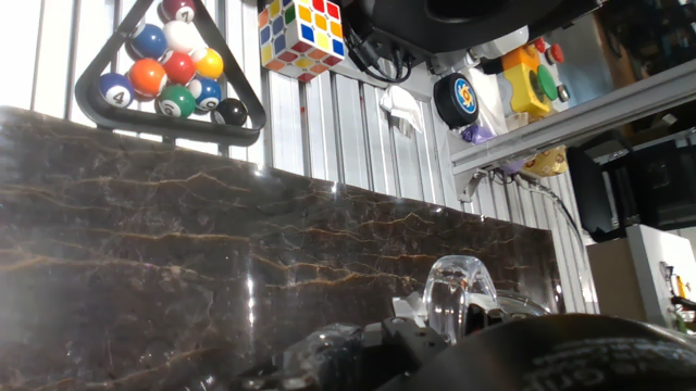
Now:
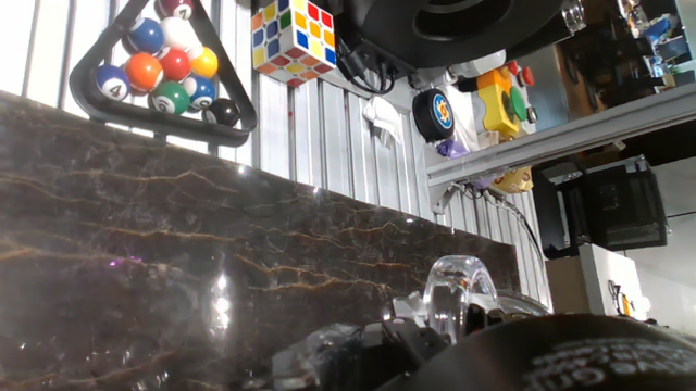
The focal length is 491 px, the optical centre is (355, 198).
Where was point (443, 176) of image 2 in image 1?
[467, 163]
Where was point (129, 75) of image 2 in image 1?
[133, 81]
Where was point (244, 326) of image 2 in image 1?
[261, 324]
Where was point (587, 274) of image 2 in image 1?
[637, 256]
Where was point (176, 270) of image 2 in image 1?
[190, 272]
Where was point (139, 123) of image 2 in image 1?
[147, 128]
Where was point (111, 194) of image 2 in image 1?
[121, 200]
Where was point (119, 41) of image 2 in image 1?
[122, 49]
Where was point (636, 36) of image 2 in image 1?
[683, 2]
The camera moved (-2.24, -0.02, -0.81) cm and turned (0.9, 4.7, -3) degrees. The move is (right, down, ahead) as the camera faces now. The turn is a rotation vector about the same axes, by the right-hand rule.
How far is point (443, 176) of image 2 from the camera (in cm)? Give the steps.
Same point in image 1: (467, 163)
Lens distortion: small
Corrected for the turn = (467, 163) rotated by (-0.9, -4.7, 3) degrees = (427, 176)
Disparity in x = 427 − 443 = -16 px
Pixels from centre = 427 − 355 = 72 px
Depth = (focal length × move right − pixels from centre × move ahead) ÷ disparity = (491 × (-2.24) − 72 × (-0.81)) ÷ (-16) = (-1099.84 − (-58.32)) ÷ (-16) = -1041.52 ÷ (-16) = 65.1 cm
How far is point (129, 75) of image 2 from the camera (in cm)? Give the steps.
Same point in image 1: (133, 81)
Lens distortion: small
Corrected for the turn = (133, 81) rotated by (-0.9, -4.7, 3) degrees = (90, 72)
Disparity in x = 90 − 129 = -39 px
Pixels from centre = 90 − 355 = -265 px
Depth = (focal length × move right − pixels from centre × move ahead) ÷ disparity = (491 × (-2.24) − (-265) × (-0.81)) ÷ (-39) = (-1099.84 − 214.65) ÷ (-39) = -1314.49 ÷ (-39) = 33.7 cm
